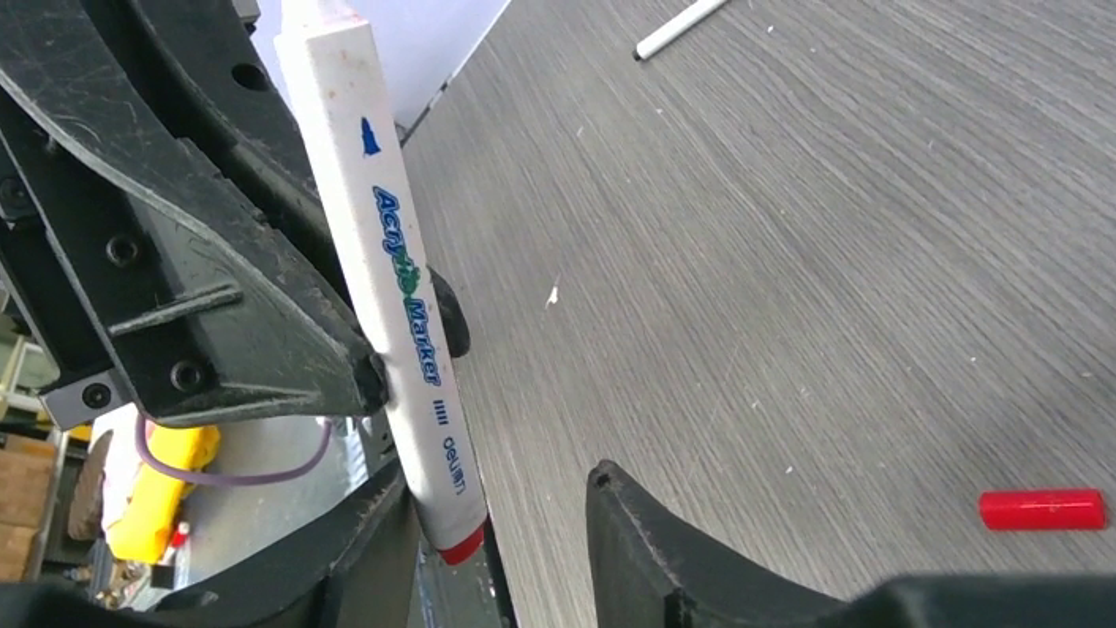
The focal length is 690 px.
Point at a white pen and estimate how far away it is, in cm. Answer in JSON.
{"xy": [328, 51], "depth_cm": 8.8}
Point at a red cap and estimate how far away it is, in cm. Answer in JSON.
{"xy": [1012, 510], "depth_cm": 21.5}
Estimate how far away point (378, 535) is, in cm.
10.1
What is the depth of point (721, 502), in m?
0.303
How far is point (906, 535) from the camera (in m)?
0.243
